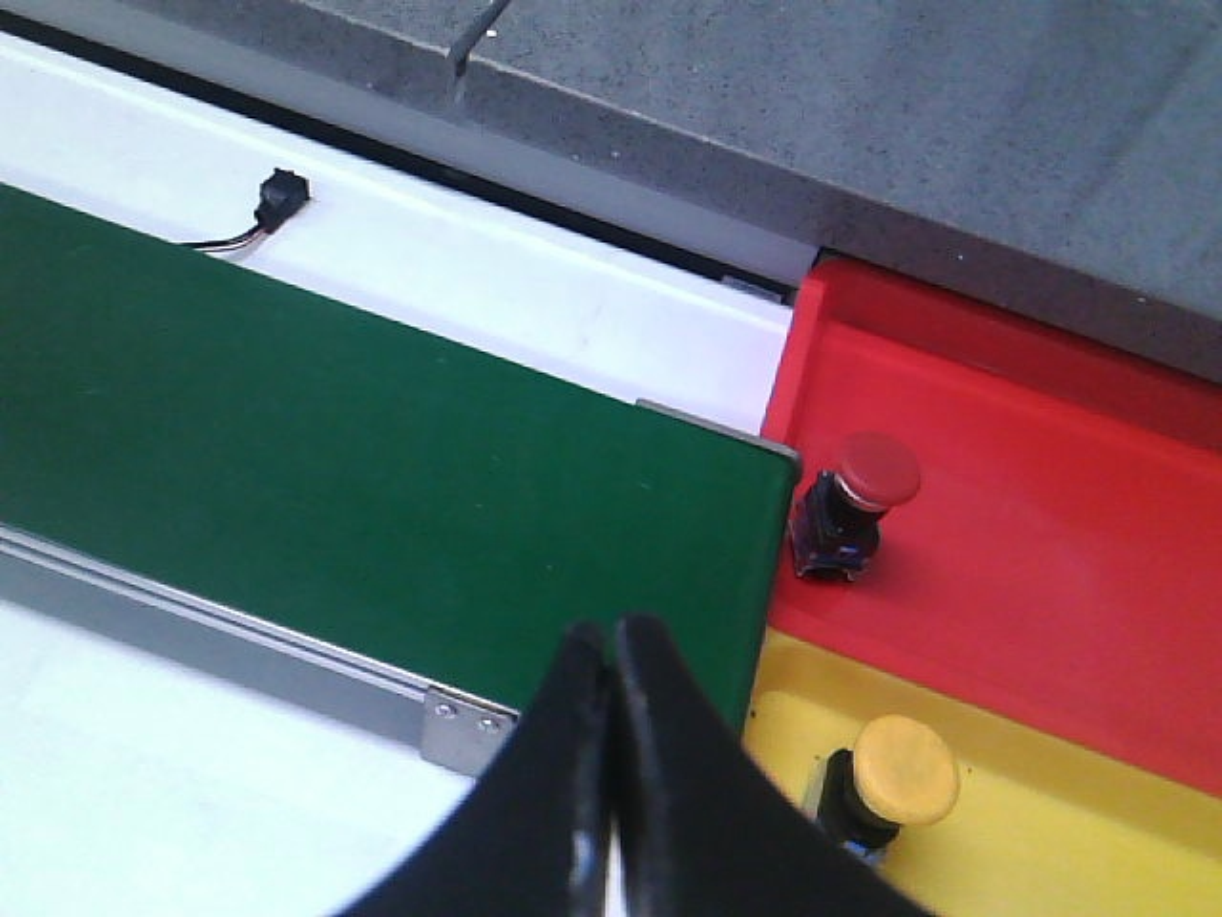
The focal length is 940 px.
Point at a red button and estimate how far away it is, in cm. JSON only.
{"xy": [881, 469], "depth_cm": 40.5}
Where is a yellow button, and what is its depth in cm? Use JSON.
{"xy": [905, 772], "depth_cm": 32.9}
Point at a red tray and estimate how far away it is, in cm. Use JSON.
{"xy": [1041, 587], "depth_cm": 48.0}
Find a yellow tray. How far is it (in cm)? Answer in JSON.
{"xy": [1058, 830], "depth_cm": 40.4}
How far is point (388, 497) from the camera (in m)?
0.37
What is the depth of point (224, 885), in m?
0.34
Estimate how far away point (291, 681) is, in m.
0.39
